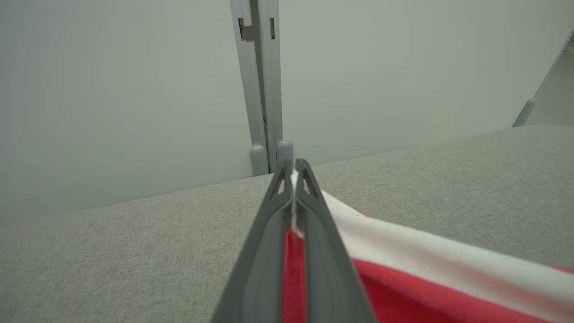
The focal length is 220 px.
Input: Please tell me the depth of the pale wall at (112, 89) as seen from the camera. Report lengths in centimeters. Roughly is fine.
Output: Approx. 38 cm
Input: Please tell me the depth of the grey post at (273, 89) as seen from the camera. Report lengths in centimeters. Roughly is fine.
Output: Approx. 46 cm
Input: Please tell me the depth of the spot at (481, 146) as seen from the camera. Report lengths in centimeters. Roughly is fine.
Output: Approx. 30 cm
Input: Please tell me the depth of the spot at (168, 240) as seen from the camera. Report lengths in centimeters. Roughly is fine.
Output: Approx. 18 cm
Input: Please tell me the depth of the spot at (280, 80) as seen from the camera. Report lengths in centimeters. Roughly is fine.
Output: Approx. 45 cm
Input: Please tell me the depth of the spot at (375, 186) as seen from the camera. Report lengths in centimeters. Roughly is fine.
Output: Approx. 23 cm
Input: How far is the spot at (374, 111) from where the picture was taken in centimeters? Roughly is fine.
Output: Approx. 55 cm
